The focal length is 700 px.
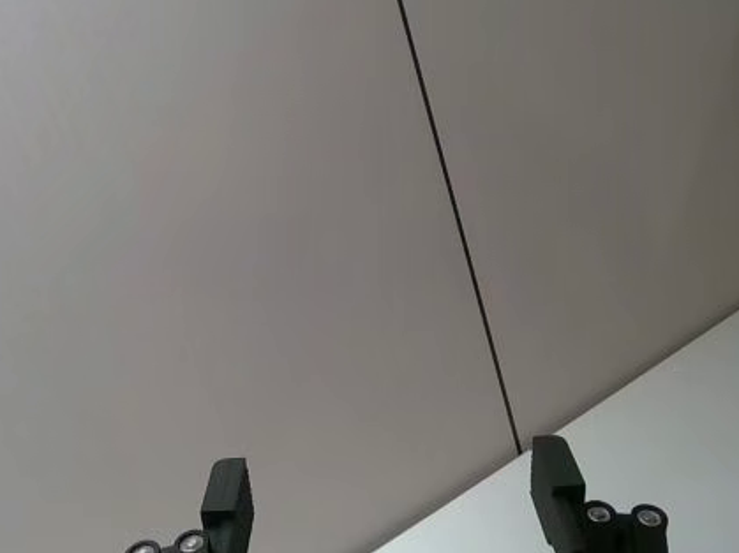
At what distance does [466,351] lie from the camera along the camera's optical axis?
58.0cm

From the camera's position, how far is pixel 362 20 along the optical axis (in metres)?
0.477

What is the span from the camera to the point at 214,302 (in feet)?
1.536

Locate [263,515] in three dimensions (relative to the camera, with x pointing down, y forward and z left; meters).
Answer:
(0.175, 0.519, 0.078)

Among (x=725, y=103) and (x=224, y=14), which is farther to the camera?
(x=725, y=103)

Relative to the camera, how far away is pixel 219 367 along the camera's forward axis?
480 mm

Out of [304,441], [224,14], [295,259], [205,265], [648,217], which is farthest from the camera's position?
[648,217]

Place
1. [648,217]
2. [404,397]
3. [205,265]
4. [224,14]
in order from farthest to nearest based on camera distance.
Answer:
[648,217], [404,397], [205,265], [224,14]

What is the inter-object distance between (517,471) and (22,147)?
1.488 feet

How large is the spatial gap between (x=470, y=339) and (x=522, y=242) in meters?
0.093

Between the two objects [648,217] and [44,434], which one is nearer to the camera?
[44,434]

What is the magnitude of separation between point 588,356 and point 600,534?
0.513 m

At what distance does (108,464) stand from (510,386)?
1.085 ft

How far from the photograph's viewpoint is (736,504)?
1.663 ft

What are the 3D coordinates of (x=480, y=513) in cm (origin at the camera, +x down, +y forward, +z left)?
(19.0, 56.8, -8.9)

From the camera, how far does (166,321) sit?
0.456 meters

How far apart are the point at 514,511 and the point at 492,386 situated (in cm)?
10.1

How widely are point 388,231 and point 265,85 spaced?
14.2cm

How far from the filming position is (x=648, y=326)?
67.6cm

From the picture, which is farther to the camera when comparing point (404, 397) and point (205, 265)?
point (404, 397)

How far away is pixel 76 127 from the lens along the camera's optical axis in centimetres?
40.6

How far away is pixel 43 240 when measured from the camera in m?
0.410

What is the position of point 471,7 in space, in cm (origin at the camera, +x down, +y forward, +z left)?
(-20.3, 51.3, -7.7)
